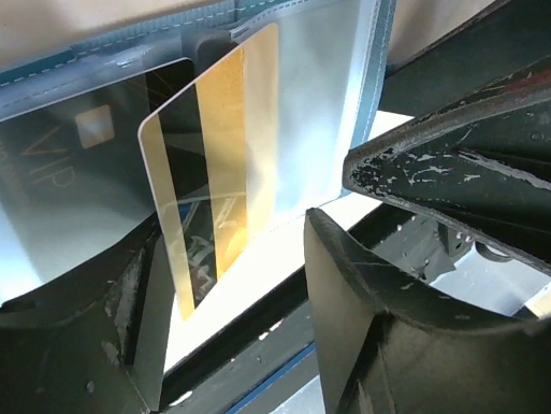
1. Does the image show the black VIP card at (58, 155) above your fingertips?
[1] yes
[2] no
1
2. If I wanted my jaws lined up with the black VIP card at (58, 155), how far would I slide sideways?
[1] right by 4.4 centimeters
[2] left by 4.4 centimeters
2
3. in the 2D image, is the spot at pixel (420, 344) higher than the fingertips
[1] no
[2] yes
1
